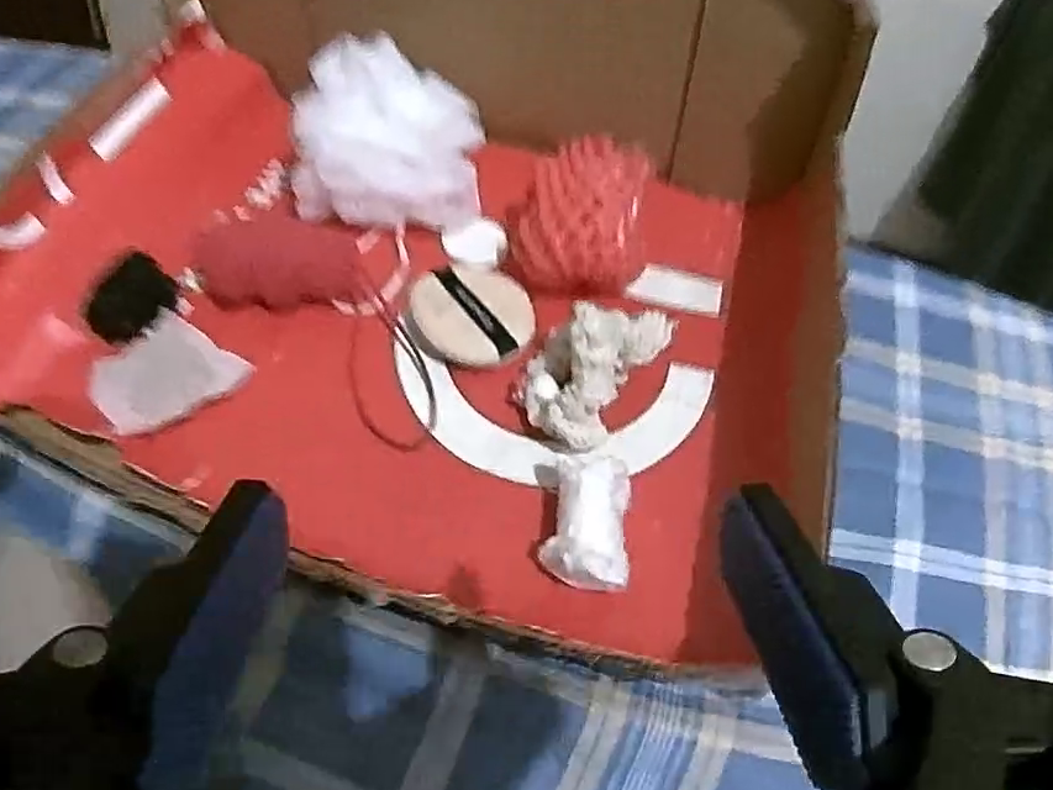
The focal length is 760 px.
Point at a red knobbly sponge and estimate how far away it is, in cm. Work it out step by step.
Pixel: (583, 215)
Endpoints: (559, 295), (601, 135)
Apparent size = sqrt((601 - 559)^2 + (295 - 135)^2) = 165 px
Physical size ≈ 7.6 cm
Distance from the camera = focal length * physical size / apparent size = 760 * 7.6 / 165 = 35.0 cm
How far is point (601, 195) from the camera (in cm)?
32.4
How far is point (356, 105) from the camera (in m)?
0.338
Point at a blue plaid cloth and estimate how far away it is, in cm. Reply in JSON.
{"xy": [1000, 375], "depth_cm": 32.3}
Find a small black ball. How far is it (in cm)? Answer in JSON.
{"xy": [126, 295], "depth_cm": 29.9}
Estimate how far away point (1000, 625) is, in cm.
23.7
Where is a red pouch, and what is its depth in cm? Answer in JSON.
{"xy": [278, 264], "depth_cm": 31.9}
